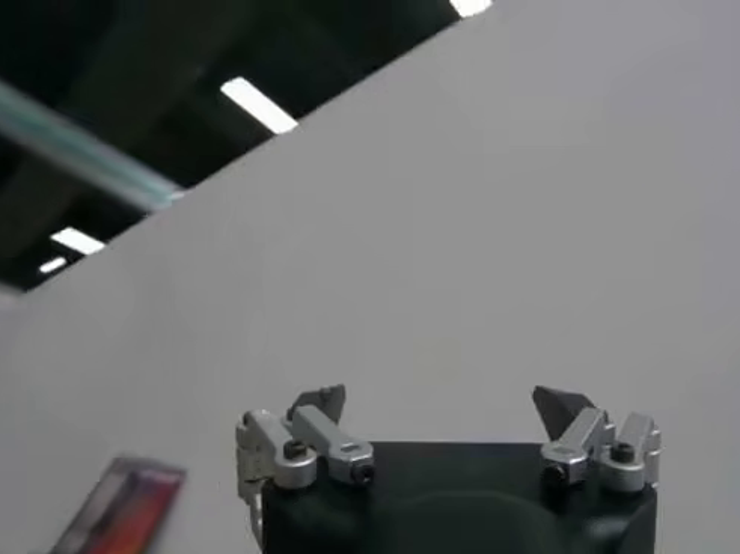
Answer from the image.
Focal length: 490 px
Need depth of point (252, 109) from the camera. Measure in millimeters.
Approximately 4455 millimeters.
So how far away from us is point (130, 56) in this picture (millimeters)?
The depth is 3923 millimeters.
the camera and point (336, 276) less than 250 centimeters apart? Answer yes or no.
Yes
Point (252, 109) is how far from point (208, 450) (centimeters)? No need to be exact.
I'd say 397 centimeters.
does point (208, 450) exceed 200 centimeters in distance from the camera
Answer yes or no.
No
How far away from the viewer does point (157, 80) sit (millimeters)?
Maybe 4019 millimeters.
